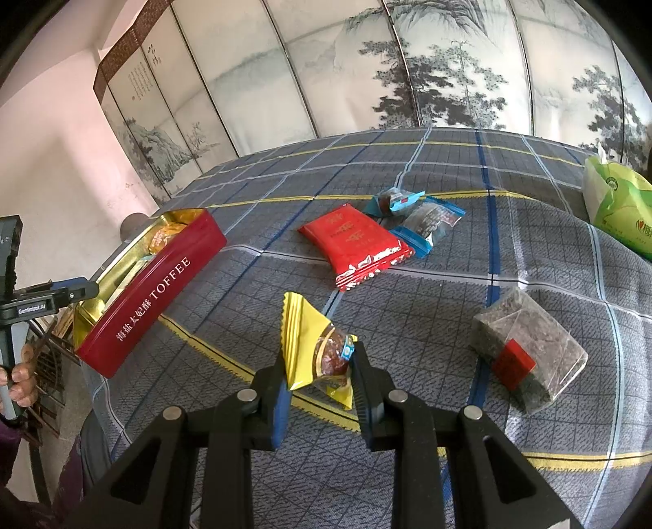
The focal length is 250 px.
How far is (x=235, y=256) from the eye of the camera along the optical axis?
25.6cm

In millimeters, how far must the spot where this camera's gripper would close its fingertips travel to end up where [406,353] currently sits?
47

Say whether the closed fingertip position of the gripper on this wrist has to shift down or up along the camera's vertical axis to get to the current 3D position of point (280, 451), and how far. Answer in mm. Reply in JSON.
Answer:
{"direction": "down", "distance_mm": 54}

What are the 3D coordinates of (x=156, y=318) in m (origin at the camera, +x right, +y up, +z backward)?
(-0.181, -0.040, -0.231)

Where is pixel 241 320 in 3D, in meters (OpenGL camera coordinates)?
(-0.063, -0.030, -0.189)

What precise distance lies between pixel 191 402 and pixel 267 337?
0.248 feet

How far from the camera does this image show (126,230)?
2319 mm

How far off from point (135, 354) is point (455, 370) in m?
0.28

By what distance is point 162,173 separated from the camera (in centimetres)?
162.8

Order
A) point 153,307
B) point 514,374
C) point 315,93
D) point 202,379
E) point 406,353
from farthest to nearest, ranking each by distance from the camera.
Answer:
point 315,93 → point 153,307 → point 202,379 → point 406,353 → point 514,374

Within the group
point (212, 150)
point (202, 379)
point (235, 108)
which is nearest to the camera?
point (202, 379)

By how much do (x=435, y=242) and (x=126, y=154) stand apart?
8.753 ft

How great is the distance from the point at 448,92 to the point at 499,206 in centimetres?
83.4

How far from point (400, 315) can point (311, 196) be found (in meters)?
0.22

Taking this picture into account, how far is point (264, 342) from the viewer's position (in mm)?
167

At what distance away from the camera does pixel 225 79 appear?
35.26 inches

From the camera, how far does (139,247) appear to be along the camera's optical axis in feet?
1.11

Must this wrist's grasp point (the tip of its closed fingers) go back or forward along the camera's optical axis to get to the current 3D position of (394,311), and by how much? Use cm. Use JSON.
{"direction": "forward", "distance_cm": 2.4}

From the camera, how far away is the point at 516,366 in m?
0.08

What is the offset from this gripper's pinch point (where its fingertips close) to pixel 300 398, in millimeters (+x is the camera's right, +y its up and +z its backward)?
(-13, -29, -2)

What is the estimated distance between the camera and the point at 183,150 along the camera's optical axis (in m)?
1.42

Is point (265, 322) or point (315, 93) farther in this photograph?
point (315, 93)

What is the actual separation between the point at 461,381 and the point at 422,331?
0.129ft

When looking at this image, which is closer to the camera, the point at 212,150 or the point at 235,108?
the point at 235,108

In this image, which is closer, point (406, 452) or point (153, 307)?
point (406, 452)

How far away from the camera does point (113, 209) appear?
217.4 cm

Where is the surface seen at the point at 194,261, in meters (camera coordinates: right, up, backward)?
(-0.146, 0.024, -0.263)
